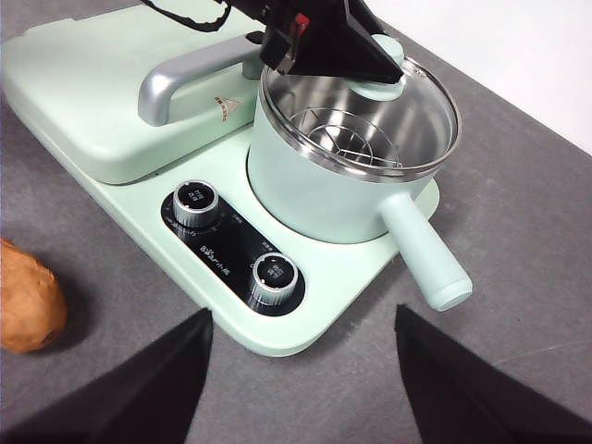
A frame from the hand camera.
How far must the arm move sideways so the gripper is aligned with the potato seen at (33, 304)?

17.7 centimetres left

On which side, left or right, of the fingers is the chrome handle seen at (194, 65)?

left

To have my jaws aim straight at the chrome handle seen at (194, 65), which way in my camera view: up or down?

up

my fingertips and the pot seen at (352, 185): how far apart?

17.6 centimetres

